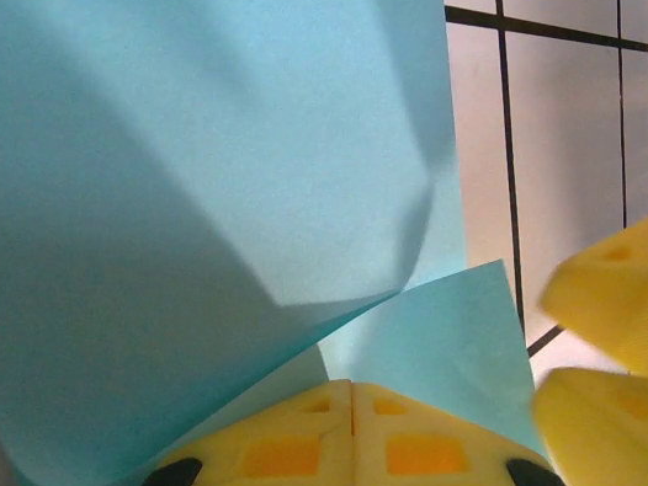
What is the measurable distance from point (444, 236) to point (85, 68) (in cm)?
8.5

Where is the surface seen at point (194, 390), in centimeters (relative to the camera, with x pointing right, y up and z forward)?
(-2.0, -2.3, 7.8)

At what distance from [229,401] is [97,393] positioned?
21mm

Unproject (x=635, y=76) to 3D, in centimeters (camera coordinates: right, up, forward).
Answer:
(14.0, 7.5, 21.1)

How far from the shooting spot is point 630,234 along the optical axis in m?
0.110

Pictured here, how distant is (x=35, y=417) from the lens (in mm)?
63

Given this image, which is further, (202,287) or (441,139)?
(441,139)

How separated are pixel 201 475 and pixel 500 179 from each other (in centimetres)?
11.0

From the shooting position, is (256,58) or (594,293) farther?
(594,293)

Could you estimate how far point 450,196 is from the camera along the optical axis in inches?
4.74

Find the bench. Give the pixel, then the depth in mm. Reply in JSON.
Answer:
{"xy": [563, 117], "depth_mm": 163}

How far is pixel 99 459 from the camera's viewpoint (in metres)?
0.069

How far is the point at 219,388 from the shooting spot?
0.081 meters

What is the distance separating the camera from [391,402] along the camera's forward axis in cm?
8.2

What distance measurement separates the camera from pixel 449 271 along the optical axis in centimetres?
12.2

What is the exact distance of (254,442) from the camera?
0.234 feet

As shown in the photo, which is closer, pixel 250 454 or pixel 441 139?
pixel 250 454
